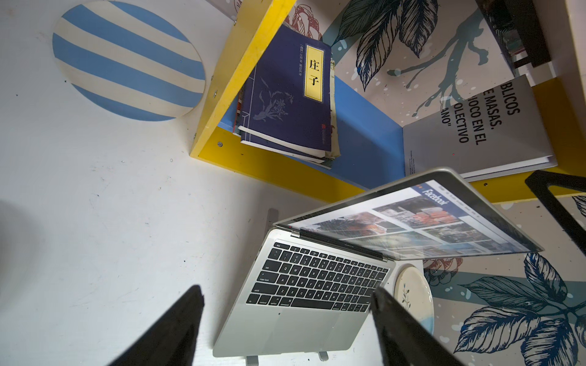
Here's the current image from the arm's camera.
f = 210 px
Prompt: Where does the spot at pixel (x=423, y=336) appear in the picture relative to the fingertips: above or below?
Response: below

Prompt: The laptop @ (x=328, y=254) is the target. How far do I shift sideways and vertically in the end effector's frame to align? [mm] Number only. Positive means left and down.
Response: (-64, 168)

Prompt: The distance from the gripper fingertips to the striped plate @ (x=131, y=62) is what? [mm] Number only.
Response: 428

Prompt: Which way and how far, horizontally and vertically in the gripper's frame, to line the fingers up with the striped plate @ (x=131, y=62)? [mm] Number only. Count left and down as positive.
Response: (263, -95)

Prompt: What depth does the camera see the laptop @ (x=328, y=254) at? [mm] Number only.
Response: 337

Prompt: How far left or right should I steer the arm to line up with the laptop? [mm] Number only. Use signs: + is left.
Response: -64

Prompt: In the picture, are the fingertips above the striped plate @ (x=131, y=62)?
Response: no

